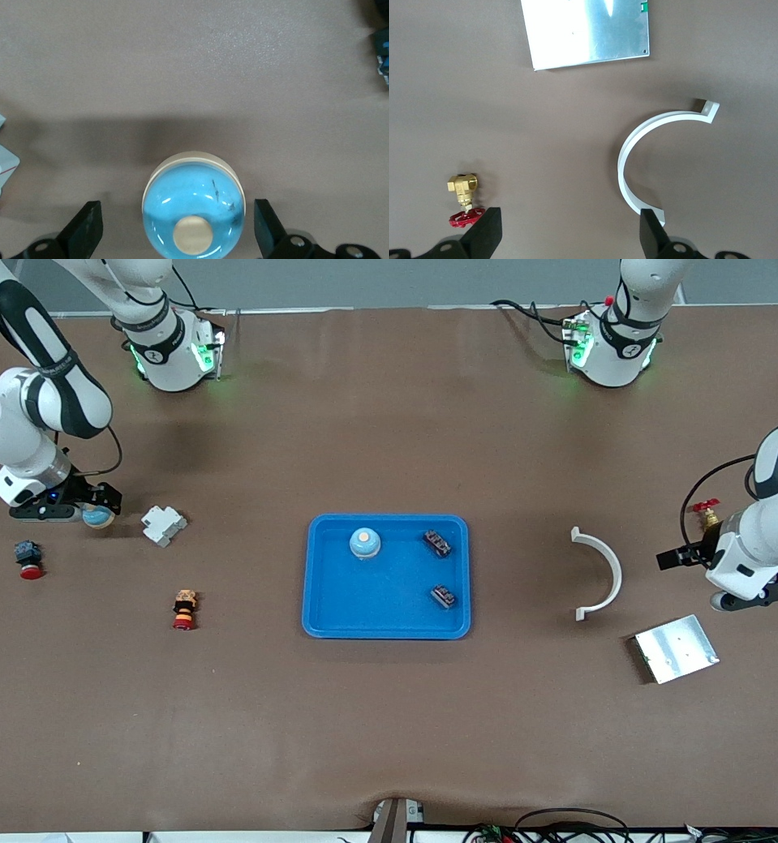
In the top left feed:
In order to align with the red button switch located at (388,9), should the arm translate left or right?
right
